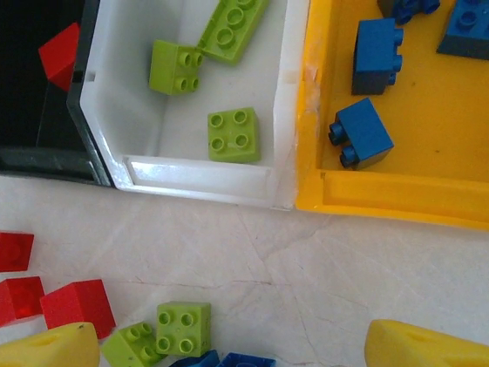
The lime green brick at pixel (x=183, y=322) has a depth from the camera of 22 cm.
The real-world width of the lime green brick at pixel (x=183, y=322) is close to 3 cm.
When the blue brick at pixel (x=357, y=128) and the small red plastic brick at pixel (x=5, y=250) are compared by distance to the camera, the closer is the blue brick.
